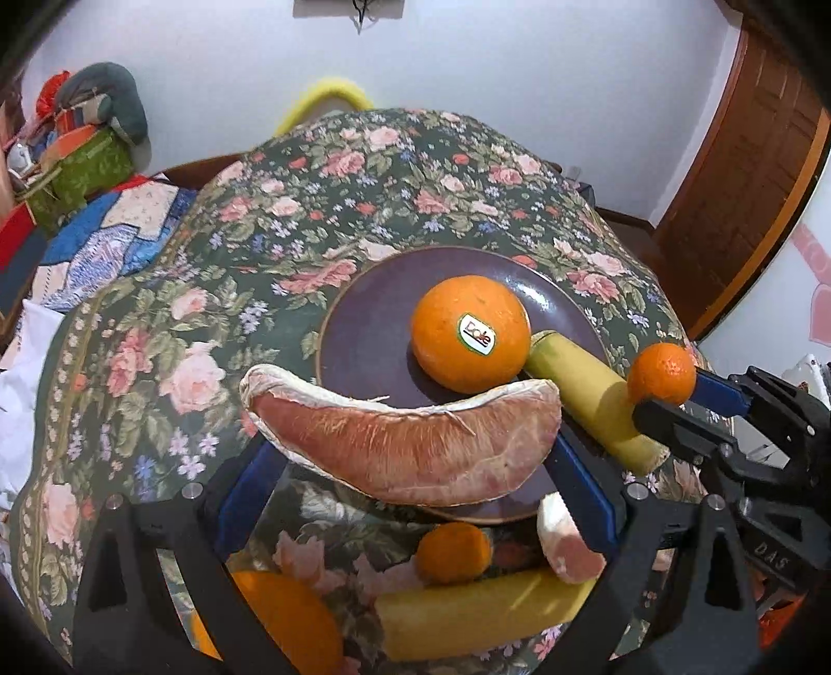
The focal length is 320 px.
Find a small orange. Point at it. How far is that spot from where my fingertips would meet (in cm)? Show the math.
Where the fingertips would meet: at (415, 417), depth ≈ 13.1 cm
Small orange: at (468, 324), depth ≈ 15.0 cm
Ahead = object depth − fingertip depth = 15.0 − 13.1 = 1.9 cm
Right of the fingertips ≈ 2.5 cm
Down from the fingertips ≈ -3.9 cm
Distance = √(ahead² + right² + down²) = √(1.9² + 2.5² + (-3.9)²) = 5.0 cm
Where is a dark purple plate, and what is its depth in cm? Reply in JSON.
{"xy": [364, 357], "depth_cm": 18.4}
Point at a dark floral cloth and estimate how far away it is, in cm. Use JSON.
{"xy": [440, 174], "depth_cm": 42.1}
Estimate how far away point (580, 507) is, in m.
0.073
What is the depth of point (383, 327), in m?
0.200
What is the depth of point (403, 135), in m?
0.423
